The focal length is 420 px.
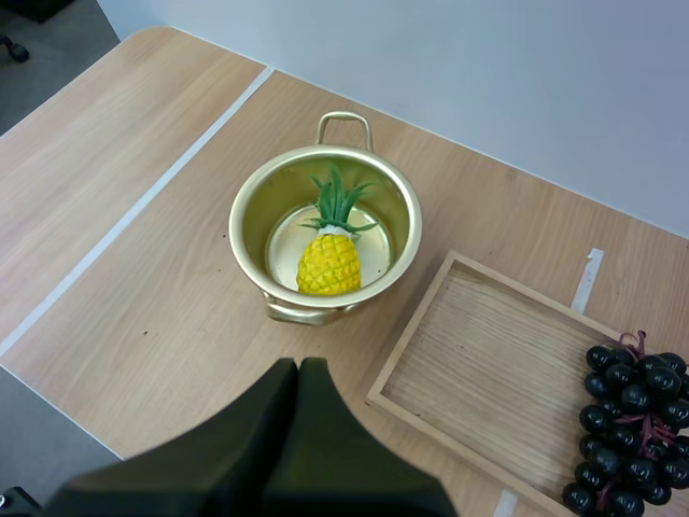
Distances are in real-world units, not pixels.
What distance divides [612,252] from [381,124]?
0.956ft

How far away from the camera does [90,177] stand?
1.566 ft

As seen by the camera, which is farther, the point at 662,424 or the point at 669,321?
the point at 669,321

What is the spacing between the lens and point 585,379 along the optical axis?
1.173ft

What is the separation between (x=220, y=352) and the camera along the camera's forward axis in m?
0.382

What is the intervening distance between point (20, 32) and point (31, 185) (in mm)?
2165

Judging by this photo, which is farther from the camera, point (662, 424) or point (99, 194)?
point (99, 194)

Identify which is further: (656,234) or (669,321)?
(656,234)

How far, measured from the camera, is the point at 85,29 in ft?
6.491

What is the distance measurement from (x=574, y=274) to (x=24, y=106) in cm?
219.1

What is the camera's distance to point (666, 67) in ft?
1.039

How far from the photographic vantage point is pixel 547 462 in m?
0.329

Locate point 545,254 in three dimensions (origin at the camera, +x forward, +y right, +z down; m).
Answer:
(0.424, 0.202, -0.008)

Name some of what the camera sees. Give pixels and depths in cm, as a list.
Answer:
- wooden table (141, 269): 42.2 cm
- small yellow pineapple (328, 263): 35.4 cm

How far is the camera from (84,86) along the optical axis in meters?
0.546

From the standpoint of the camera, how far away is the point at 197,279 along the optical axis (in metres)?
0.416

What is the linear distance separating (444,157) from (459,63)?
10.7 centimetres

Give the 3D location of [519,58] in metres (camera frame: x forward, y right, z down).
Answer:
(0.371, 0.154, -0.183)
